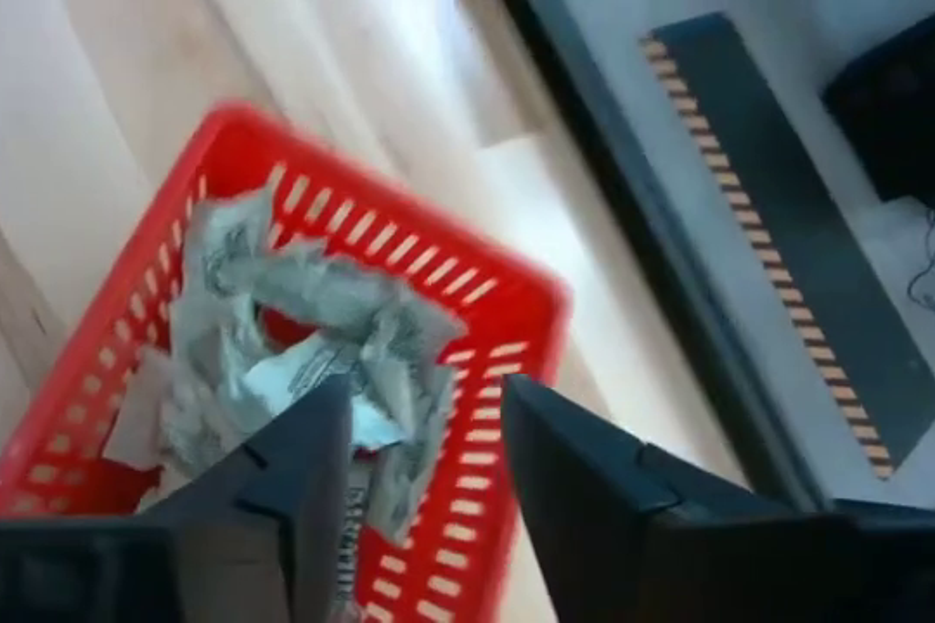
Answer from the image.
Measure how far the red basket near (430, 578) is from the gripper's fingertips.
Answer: 7.2 cm
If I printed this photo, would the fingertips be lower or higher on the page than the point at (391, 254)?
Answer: lower
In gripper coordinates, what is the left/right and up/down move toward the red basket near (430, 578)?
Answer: right: 0.1 cm, down: 6.8 cm
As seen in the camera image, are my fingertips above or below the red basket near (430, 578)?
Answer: above
